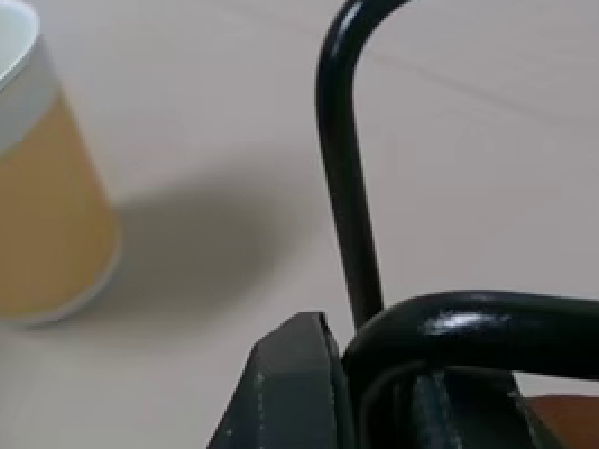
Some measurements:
Say whether the spot at pixel (261, 281) is located less than 0.6 m from the camera that shot this. True or false? true
Please estimate how far the spot at pixel (214, 28) lies from the spot at pixel (360, 432). [metres] No need to be exact. approximately 0.34 m
which one closer to camera, the spot at pixel (207, 209) or the spot at pixel (360, 432)? the spot at pixel (360, 432)
what is distance of the spot at pixel (23, 153) to the camera
[metres] No need to be exact. approximately 0.26 m
Guess how far the spot at pixel (214, 28) is from the lens. [metres] No need to be exact. approximately 0.40 m
Need depth of the spot at pixel (512, 169) from the camera. [metres] No need to be exact. approximately 0.28 m
